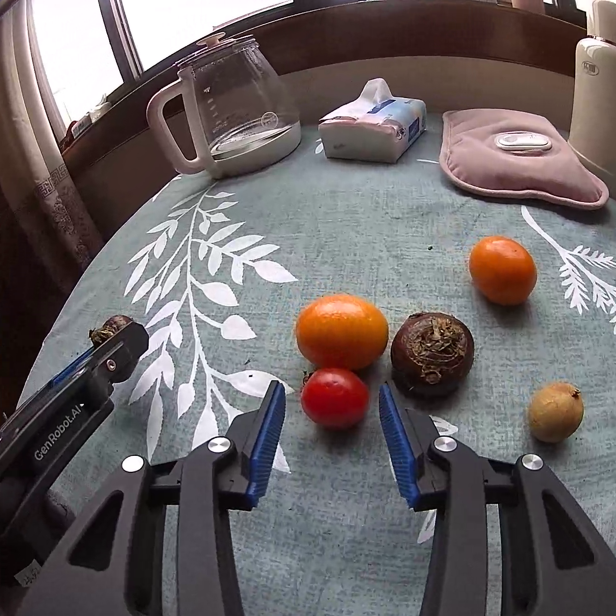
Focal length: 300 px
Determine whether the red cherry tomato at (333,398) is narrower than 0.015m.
no
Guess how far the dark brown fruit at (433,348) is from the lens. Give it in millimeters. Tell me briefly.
From where the picture was taken, the dark brown fruit at (433,348) is about 124mm away.
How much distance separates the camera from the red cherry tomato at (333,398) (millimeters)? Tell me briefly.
Measured from the camera, the red cherry tomato at (333,398) is 118mm away.
